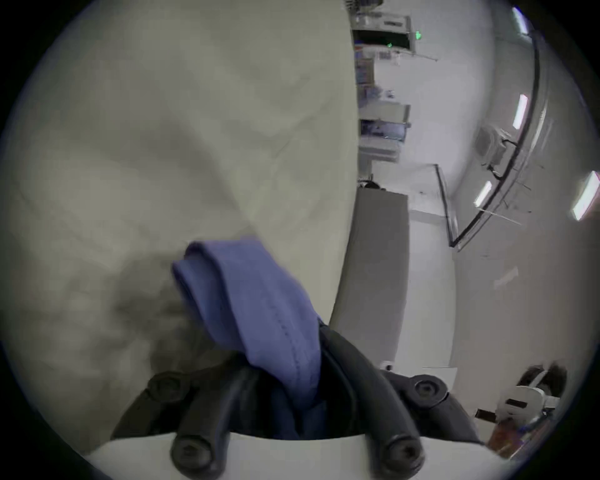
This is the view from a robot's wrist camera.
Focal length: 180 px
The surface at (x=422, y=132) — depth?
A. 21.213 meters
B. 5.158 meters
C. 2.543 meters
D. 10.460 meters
B.
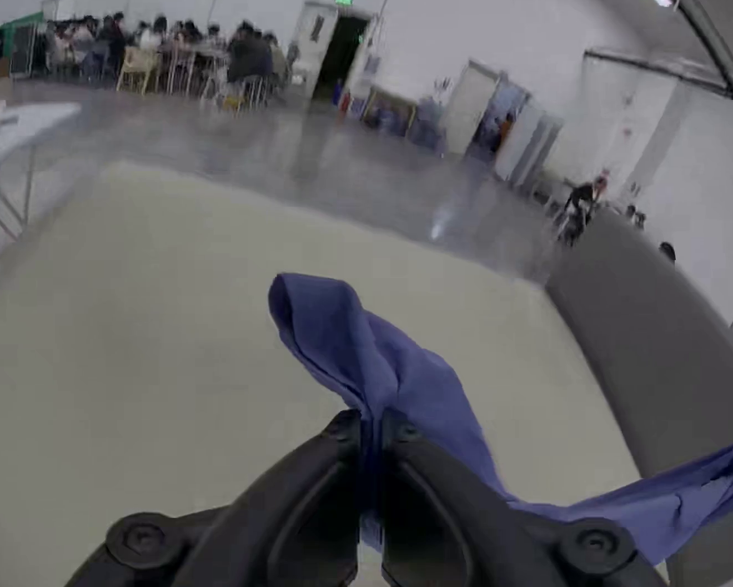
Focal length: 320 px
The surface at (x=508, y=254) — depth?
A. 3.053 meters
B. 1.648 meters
A.
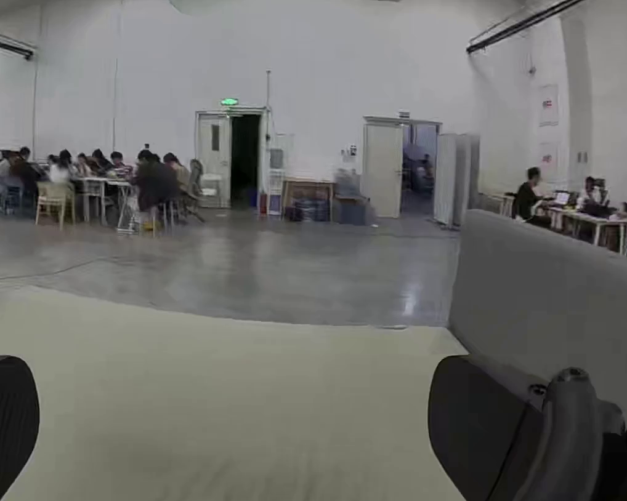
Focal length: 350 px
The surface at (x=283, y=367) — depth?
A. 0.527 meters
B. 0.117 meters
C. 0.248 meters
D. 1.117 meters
D.
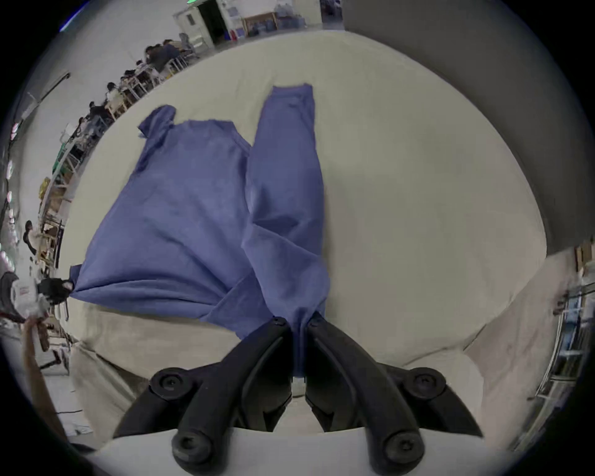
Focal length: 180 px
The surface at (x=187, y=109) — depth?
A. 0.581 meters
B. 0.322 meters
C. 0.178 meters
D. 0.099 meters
B.
